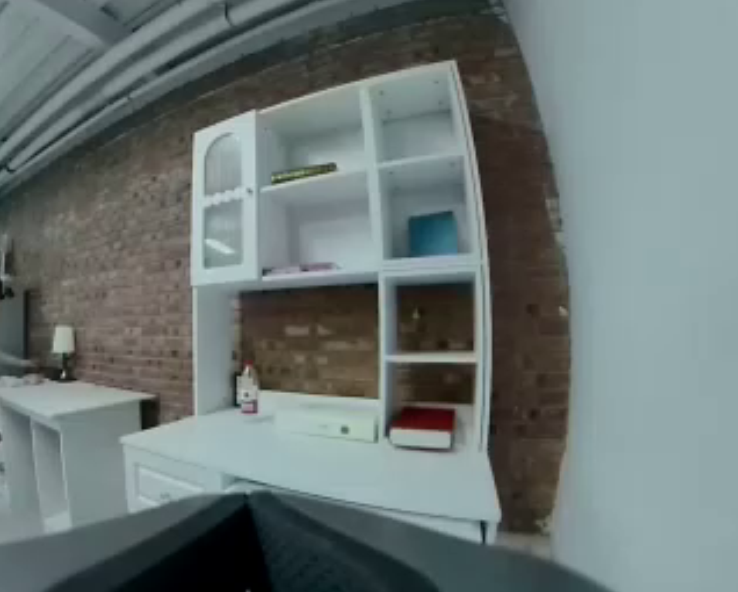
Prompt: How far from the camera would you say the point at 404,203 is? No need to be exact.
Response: 1.3 m.

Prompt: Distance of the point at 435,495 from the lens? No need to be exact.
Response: 0.7 m.

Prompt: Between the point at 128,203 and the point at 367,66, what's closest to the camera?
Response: The point at 367,66.

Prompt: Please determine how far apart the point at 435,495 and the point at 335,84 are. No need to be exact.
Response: 1.6 m.

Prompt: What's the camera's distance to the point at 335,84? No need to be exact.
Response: 1.5 m.

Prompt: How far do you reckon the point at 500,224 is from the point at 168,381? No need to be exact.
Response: 1.7 m.

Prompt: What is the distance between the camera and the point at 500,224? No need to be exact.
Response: 1.3 m.

